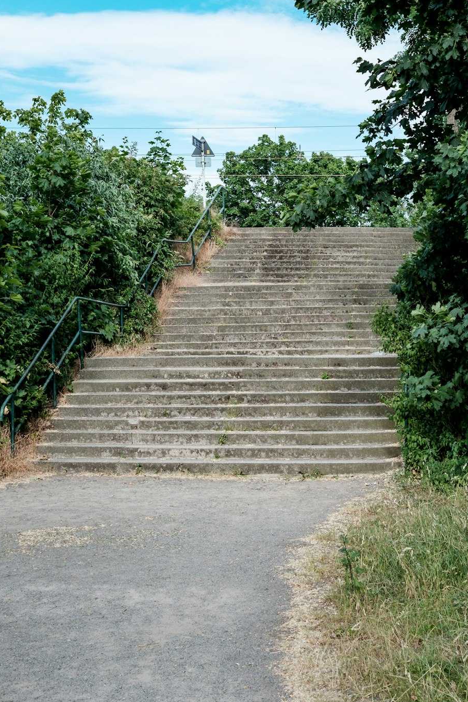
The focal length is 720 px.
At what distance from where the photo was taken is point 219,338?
13.0 m

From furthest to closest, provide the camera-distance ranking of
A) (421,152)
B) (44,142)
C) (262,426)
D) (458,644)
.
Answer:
(44,142) → (262,426) → (421,152) → (458,644)

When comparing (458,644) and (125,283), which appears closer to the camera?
(458,644)

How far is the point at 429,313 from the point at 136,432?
15.3 feet

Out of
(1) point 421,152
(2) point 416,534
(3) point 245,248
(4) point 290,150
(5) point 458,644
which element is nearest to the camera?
(5) point 458,644

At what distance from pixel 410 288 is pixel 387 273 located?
26.7 ft

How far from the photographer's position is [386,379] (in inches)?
420

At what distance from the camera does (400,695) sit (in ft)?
10.8

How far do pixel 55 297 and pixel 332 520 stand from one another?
20.6ft

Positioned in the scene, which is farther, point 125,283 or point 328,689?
point 125,283

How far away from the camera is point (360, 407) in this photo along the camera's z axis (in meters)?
10.0

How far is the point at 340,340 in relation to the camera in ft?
40.8

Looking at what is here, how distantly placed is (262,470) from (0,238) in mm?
5439

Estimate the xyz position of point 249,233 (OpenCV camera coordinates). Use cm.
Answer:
(40, -305, 1870)

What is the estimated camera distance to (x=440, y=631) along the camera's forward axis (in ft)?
12.4

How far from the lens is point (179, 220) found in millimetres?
16411

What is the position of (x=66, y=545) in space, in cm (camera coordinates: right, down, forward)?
(-148, 172, 643)

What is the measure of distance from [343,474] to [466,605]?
487 cm

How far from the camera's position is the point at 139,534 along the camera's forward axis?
6.71 metres

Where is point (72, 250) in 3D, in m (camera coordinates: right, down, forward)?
(-2.64, -1.65, 11.85)

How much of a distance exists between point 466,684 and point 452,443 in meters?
4.61

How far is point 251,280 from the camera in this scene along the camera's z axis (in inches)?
623

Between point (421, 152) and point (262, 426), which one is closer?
point (421, 152)
